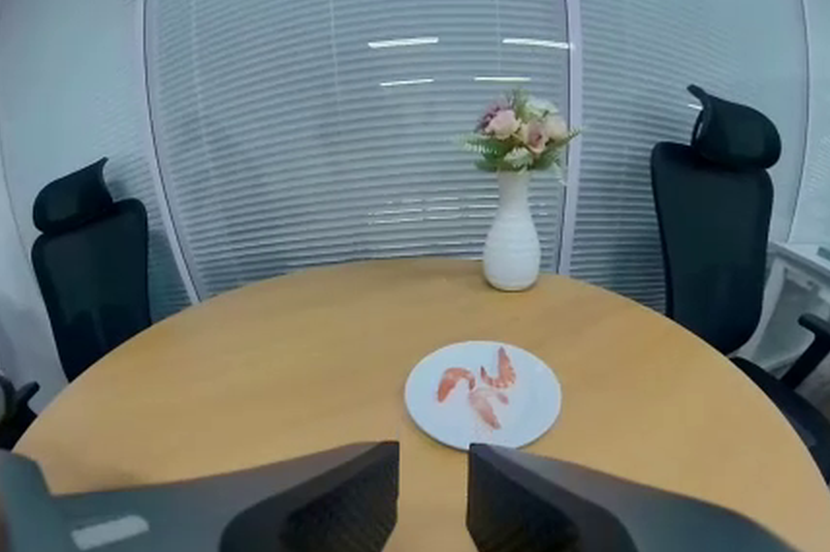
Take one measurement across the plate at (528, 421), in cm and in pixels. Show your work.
Actual size ≈ 15.1 cm
Edges: (404, 396), (561, 396)
Size in pixels = 561 − 404 = 157 px
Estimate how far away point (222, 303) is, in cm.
53.7
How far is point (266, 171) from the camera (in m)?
0.65
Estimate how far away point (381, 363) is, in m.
0.34
